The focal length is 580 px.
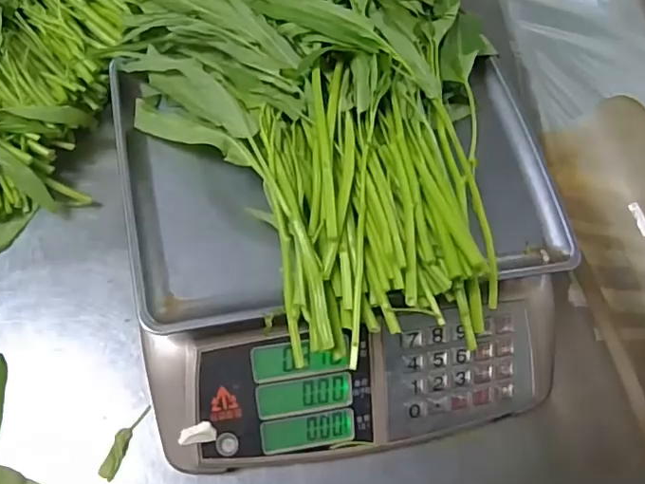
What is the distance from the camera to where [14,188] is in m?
0.497

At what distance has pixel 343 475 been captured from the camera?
1.510 ft

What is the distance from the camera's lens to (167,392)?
0.409 metres

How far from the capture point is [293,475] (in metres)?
0.452

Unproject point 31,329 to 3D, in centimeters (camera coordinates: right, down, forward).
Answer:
(-25.8, 7.1, 46.9)

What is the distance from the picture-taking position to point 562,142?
2.026 feet

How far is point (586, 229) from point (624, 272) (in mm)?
63

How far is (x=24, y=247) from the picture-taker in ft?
1.624

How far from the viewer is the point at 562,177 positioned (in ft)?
2.015

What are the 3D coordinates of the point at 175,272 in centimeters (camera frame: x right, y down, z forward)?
(-10.1, 2.0, 39.3)

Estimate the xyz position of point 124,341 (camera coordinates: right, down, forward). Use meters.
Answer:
(-0.172, 0.085, 0.480)

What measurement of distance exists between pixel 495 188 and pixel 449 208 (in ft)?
0.345

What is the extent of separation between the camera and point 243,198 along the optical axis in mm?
425

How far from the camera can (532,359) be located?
1.543 feet

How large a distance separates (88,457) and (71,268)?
6.89 inches

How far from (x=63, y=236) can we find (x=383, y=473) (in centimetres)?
36.0

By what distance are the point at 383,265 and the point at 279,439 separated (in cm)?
16.3
